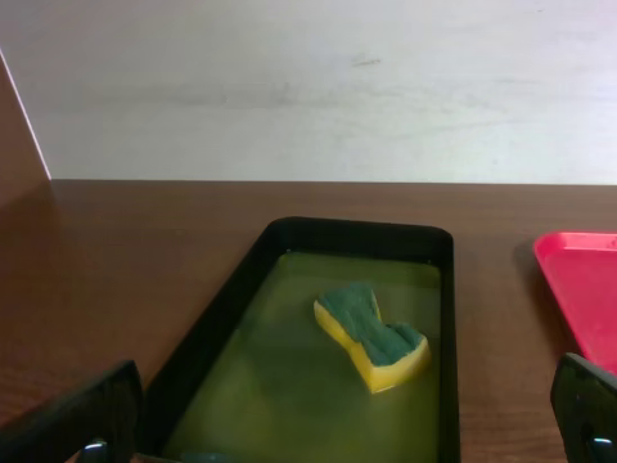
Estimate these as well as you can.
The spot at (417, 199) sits 55.3cm from the camera.
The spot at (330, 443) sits 26.2cm from the camera.
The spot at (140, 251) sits 49.8cm from the camera.
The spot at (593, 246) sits 41.3cm from the camera.
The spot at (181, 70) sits 58.9cm from the camera.
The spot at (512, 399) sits 27.5cm from the camera.
